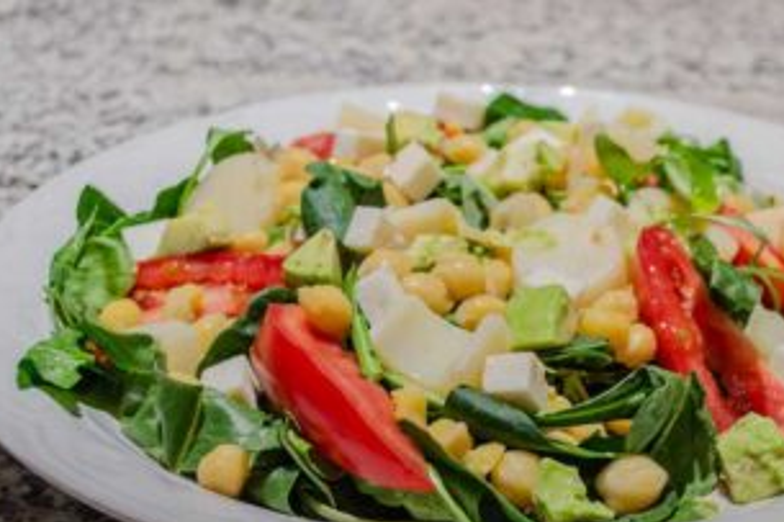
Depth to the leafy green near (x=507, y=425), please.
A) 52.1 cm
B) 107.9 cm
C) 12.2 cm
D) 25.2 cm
A
